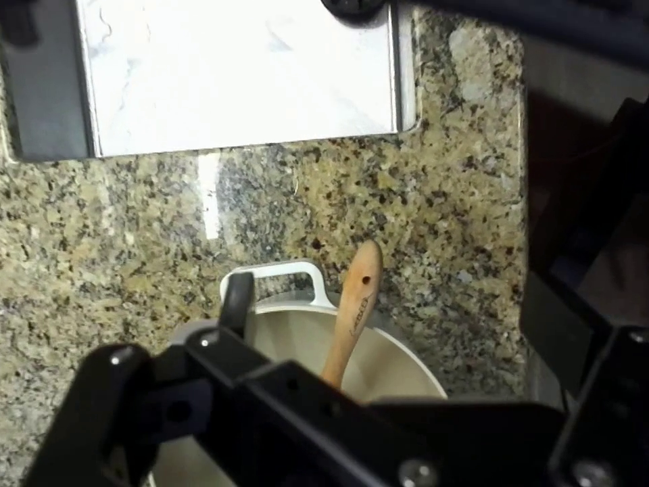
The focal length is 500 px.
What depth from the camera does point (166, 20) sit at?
45.2 centimetres

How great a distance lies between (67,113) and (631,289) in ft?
4.37

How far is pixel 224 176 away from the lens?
46.1 centimetres

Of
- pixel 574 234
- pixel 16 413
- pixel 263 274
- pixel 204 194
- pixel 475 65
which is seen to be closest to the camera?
pixel 263 274

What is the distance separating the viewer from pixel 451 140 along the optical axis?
1.451ft

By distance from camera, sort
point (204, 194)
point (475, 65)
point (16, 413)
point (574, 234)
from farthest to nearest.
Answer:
point (574, 234) > point (16, 413) > point (204, 194) > point (475, 65)

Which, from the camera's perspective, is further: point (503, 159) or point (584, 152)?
point (584, 152)

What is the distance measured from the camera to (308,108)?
452 mm

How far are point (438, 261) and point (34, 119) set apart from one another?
42.0cm

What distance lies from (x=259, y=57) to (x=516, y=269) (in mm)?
301

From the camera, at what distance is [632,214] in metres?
1.27

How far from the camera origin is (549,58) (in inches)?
48.85

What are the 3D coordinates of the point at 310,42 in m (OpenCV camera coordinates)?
(-0.013, -0.181, 0.445)

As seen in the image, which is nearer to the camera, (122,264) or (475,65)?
(475,65)

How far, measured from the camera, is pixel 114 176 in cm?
46.9

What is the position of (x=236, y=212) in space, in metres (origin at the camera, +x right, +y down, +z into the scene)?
(-0.084, -0.029, 0.466)

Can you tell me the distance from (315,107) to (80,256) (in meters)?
0.27

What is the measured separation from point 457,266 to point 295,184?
16.6cm

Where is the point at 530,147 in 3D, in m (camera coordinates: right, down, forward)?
(0.515, -0.242, 1.275)

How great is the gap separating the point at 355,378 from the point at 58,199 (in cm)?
33.7

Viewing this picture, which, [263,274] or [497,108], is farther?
[497,108]

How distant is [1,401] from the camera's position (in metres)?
0.52

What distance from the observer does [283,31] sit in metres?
0.45
